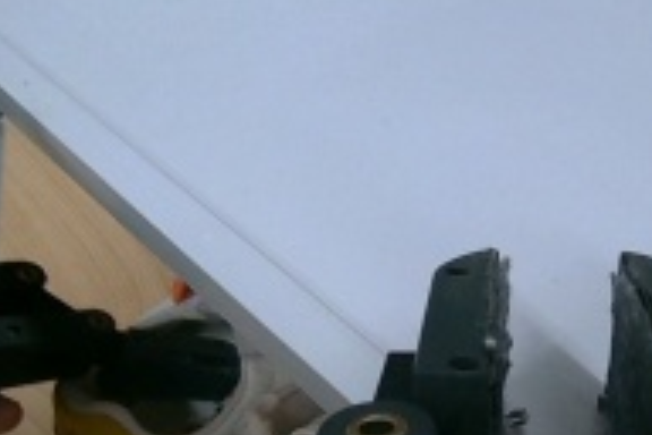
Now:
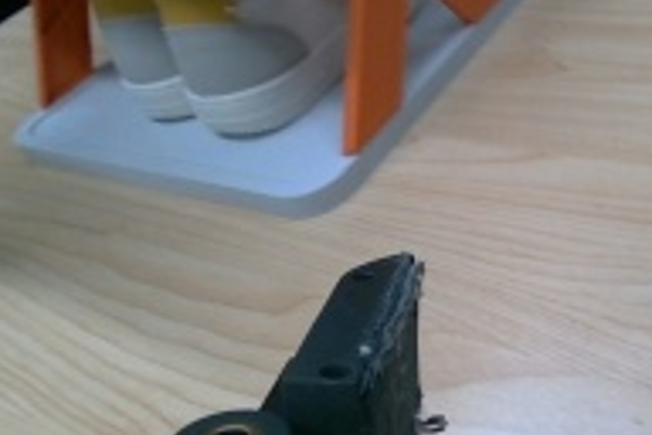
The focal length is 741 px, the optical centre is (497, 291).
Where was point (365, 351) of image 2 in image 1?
on the gripper
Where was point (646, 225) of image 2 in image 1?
out of view
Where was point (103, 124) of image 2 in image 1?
hidden
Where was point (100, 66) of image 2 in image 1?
hidden
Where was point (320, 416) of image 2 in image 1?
on the gripper
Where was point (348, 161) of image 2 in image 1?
out of view
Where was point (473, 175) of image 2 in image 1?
out of view
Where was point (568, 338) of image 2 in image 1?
out of view
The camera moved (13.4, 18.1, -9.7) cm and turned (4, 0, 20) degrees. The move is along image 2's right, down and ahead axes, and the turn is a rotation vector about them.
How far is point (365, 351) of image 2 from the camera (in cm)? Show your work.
In image 1: it moves with the camera, so can't triangulate
Depth by eye: about 8.0 cm
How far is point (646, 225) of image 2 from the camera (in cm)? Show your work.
In image 1: out of view, so can't triangulate
Depth by eye: about 26.2 cm
